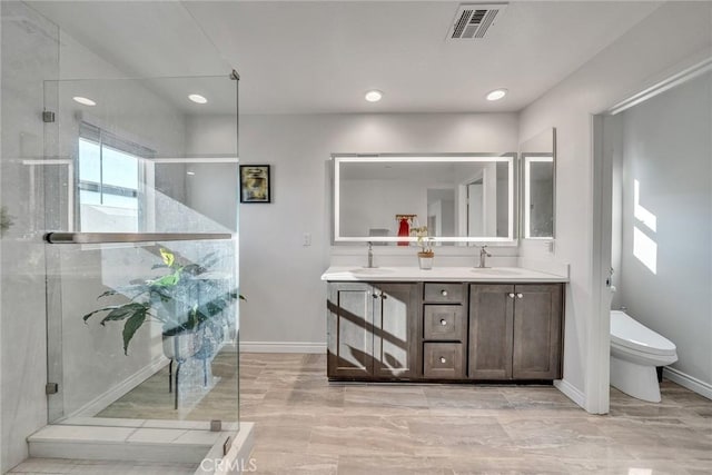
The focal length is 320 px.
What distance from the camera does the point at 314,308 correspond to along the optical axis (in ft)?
10.0

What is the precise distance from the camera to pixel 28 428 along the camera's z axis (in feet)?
4.57

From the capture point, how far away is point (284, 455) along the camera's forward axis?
168 centimetres

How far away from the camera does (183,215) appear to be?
5.40 ft

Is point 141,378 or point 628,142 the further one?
point 628,142

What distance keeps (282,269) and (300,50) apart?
1.88m

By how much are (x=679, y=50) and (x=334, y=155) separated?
2.30m

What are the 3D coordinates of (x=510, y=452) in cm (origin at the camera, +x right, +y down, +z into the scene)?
(84, 117, 171)

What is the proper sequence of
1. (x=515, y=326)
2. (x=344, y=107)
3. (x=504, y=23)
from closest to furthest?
(x=504, y=23) < (x=515, y=326) < (x=344, y=107)

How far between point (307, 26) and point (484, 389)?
2716 millimetres

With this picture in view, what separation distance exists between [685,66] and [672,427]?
80.7 inches

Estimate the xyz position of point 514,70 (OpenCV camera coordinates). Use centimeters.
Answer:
(112, -118, 222)

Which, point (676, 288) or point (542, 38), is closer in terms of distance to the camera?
point (542, 38)

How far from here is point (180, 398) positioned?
1.61m

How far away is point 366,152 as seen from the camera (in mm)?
3000

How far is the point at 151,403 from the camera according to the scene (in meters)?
1.57

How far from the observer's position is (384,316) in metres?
2.43

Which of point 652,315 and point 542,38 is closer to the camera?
point 542,38

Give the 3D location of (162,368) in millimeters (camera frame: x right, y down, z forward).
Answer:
(-984, 669, 1609)

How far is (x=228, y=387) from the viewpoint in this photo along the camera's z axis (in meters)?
1.77

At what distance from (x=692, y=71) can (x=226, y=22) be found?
93.3 inches

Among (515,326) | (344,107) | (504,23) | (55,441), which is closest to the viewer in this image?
(55,441)

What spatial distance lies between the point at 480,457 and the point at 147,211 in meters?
2.11
